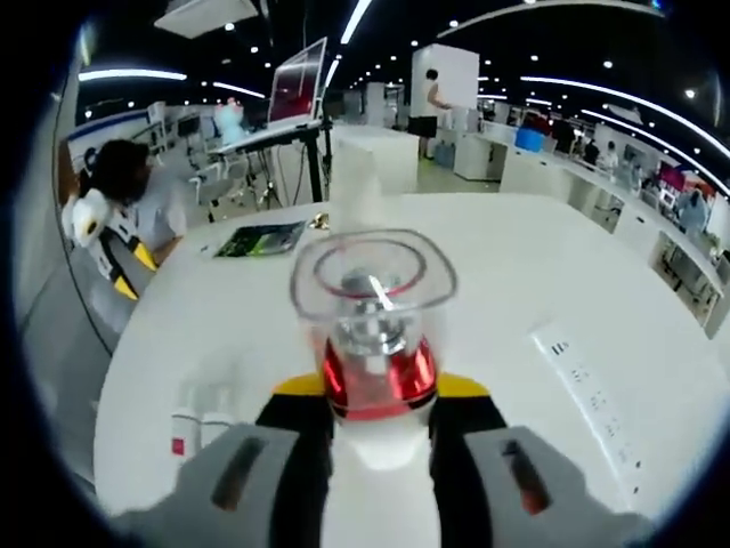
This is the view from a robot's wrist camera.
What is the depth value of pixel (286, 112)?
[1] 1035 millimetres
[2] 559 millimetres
[2]
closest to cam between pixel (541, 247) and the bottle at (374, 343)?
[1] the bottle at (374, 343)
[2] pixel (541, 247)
[1]
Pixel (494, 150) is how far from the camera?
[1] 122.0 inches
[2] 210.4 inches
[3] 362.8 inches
[1]
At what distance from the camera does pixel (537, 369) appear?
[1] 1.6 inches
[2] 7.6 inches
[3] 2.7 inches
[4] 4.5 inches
[2]
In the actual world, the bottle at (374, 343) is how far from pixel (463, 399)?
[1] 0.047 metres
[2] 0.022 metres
[1]
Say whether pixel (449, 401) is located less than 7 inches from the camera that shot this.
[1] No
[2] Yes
[2]
